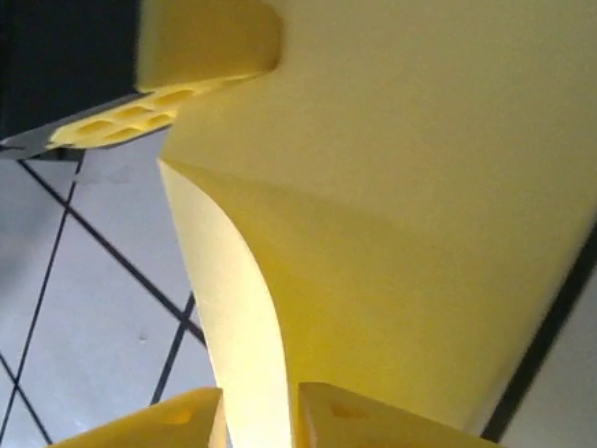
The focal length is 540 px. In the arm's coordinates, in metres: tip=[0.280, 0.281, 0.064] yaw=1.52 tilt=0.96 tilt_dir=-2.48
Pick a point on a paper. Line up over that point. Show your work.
Paper: at (453, 140)
Going straight down, the gripper lands at: (404, 386)
Error right in the image ~ 0.018 m
Error up in the image ~ 0.057 m
Image right, in the arm's axes = (cos(yaw), sin(yaw)) = (cos(1.52), sin(1.52)) = (0.051, 0.999)
Image up, in the arm's axes = (-sin(yaw), cos(yaw)) = (-0.999, 0.051)
Move = error right * image right + error up * image up = 0.018 * (0.051, 0.999) + 0.057 * (-0.999, 0.051) = (-0.056, 0.021) m
Target = tip + move = (0.280, 0.281) + (-0.056, 0.021) = (0.224, 0.302) m
Length of the move = sqrt((-0.056)**2 + 0.021**2) = 0.060 m
Already lined up (within 0.02 m)? 0.060 >= 0.02, so no
